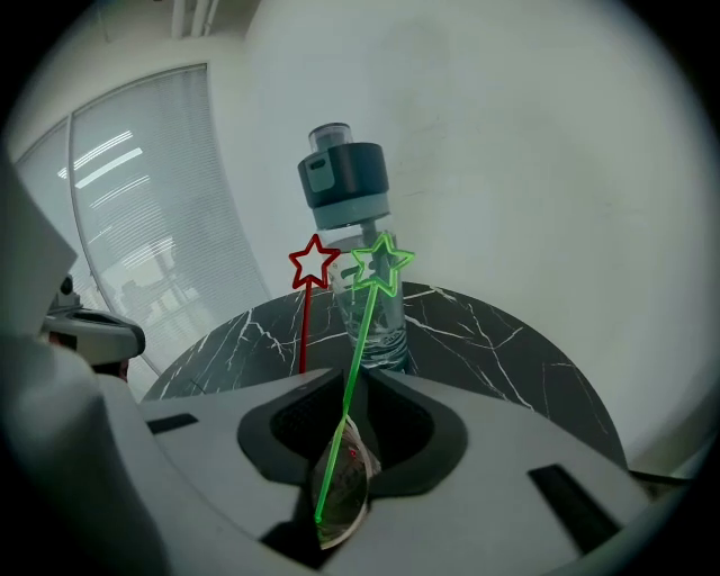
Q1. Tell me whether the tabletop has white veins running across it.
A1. Yes, it does.

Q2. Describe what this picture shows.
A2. A wrist or gripper camera looks over pale and black gripper parts at a clear bottle on a dark marble-patterned table, with a red and a green star-topped stick in front of it.

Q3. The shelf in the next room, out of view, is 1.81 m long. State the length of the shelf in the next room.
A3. 1.81 m

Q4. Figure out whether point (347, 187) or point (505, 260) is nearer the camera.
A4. Point (347, 187) is closest.

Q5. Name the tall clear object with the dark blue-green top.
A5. It is a water bottle with a dark teal lid.

